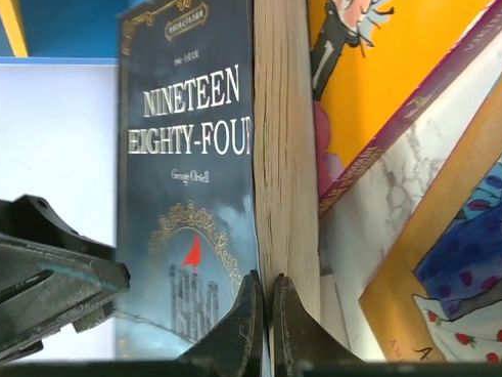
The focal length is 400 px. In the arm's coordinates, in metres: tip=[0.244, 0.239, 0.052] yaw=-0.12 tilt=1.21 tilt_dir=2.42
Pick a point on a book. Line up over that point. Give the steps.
Book: pixel (491, 276)
Where the gripper would land: (317, 275)
Offset right in the image: about 0.061 m
Offset up in the image: about 0.021 m
Image right, in the arm's axes = (cos(yaw), sin(yaw)) = (cos(-0.12), sin(-0.12)) = (0.993, -0.120)
Image up, in the arm's axes = (-sin(yaw), cos(yaw)) = (0.120, 0.993)
Move = offset right * image right + offset up * image up = 0.061 * (0.993, -0.120) + 0.021 * (0.120, 0.993) = (0.063, 0.014) m
Target = tip + move = (0.244, 0.239) + (0.063, 0.014) = (0.307, 0.253) m
Length of the move = sqrt(0.063^2 + 0.014^2) = 0.065 m
Lined up before moving (within 0.02 m)? 0.065 >= 0.02, so no
